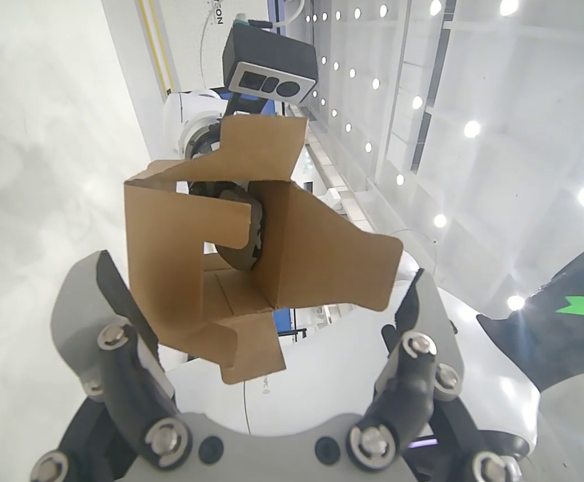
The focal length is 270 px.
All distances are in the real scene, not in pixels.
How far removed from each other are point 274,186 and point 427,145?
565.1 centimetres

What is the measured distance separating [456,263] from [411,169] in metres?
1.990

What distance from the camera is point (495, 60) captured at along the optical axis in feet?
12.370

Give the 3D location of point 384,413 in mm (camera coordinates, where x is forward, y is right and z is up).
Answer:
(61, 21, -39)

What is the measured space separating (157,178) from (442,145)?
552.1 centimetres

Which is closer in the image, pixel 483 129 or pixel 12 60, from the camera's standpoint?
pixel 12 60

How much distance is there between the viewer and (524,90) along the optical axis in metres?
3.537

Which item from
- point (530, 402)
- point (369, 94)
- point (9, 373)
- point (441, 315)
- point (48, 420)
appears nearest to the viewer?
point (441, 315)

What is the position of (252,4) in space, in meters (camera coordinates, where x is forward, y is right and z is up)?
(2.393, -0.343, 2.068)

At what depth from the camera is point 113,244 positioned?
17.76 inches

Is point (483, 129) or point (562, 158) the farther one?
point (483, 129)

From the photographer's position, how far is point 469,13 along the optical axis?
3.922 m

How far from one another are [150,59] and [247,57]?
3.004 m

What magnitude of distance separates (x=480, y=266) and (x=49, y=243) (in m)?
5.274

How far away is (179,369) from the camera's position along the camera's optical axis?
0.541m

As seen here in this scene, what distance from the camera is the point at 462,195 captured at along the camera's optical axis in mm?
4555

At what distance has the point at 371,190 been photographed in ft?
21.441

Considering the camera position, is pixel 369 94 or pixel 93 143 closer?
pixel 93 143

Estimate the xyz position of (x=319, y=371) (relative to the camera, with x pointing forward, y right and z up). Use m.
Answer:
(0.445, 0.047, -0.217)

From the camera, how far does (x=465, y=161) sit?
4.431 meters

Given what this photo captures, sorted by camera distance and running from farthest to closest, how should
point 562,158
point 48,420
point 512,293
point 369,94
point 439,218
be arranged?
point 369,94, point 439,218, point 512,293, point 562,158, point 48,420

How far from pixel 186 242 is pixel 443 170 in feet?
18.059

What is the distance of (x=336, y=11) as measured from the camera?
21.046 ft
